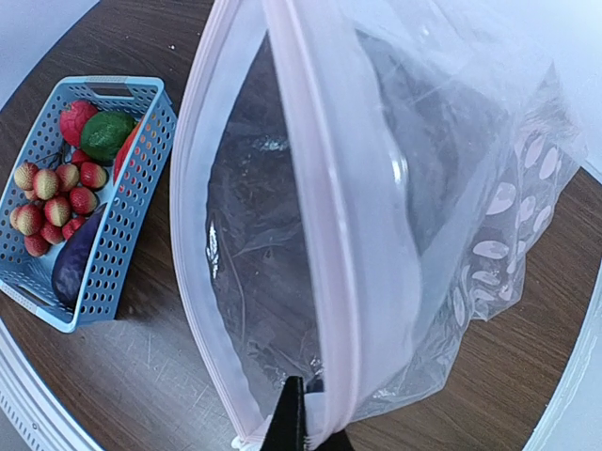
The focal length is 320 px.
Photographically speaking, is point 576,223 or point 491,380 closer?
point 491,380

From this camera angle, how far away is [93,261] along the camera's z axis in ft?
0.874

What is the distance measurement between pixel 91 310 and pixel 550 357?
53.9cm

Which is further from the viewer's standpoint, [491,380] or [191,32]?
[191,32]

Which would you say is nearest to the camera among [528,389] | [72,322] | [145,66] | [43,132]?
[72,322]

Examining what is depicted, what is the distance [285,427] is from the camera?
0.216 feet

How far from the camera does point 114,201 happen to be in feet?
0.928

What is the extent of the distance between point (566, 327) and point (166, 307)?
0.496m

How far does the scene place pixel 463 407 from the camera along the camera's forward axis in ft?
0.940

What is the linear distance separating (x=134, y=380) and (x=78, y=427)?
0.434ft

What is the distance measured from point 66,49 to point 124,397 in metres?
0.666

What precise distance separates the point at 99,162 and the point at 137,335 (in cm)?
23.5

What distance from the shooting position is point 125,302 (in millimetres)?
331

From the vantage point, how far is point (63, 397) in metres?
0.296

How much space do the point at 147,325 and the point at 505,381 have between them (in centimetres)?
42.2

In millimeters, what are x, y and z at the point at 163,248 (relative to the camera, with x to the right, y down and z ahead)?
(-166, 29, 347)

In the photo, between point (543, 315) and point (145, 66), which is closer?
point (543, 315)

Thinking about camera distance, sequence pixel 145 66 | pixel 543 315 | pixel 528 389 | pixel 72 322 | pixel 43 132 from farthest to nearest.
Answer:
pixel 145 66 > pixel 43 132 > pixel 543 315 > pixel 528 389 > pixel 72 322

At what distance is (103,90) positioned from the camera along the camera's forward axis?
13.61 inches

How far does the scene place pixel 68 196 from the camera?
32.7cm

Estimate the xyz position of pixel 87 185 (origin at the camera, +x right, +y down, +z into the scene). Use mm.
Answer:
(-283, -49, 347)

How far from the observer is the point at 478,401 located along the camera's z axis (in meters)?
0.287

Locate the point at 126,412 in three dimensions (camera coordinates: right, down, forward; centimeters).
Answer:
(-21.5, 22.7, 29.4)
